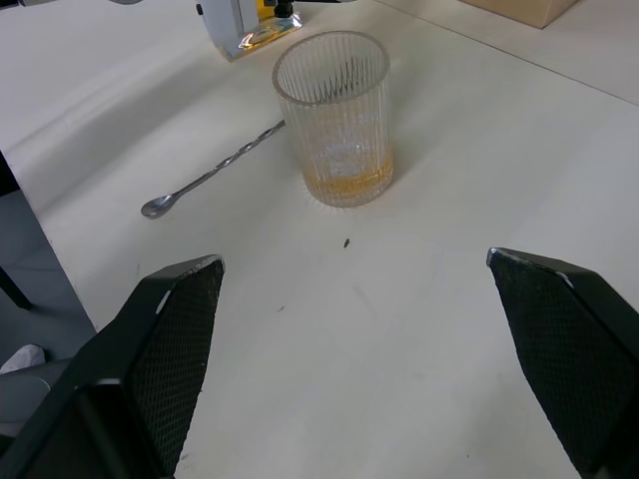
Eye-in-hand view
Prompt: Which of the spot at (x=570, y=42) and the spot at (x=463, y=200) is at the front, depth-wise?
Response: the spot at (x=463, y=200)

Prompt: How far is the spot at (x=421, y=392) from where the picture was taken?
Response: about 8.3 inches

Prompt: Say the depth of the spot at (x=348, y=16).
Response: about 16.2 inches

Prompt: Tell me how far into the scene the spot at (x=340, y=192) sits, measured from the camera.
Response: about 10.7 inches

Prompt: Determine the distance from the spot at (x=570, y=42) to the spot at (x=463, y=200).
Response: about 7.4 inches

Prompt: Length of the straight line joining the spot at (x=421, y=392) and the spot at (x=497, y=202)?
Response: about 5.3 inches

Prompt: For the spot at (x=497, y=202) and the spot at (x=276, y=393), how much farther from the camera is the first?
Response: about 1.6 inches

Prompt: how far away is the spot at (x=276, y=393) from the spot at (x=348, y=16)
Response: about 14.8 inches

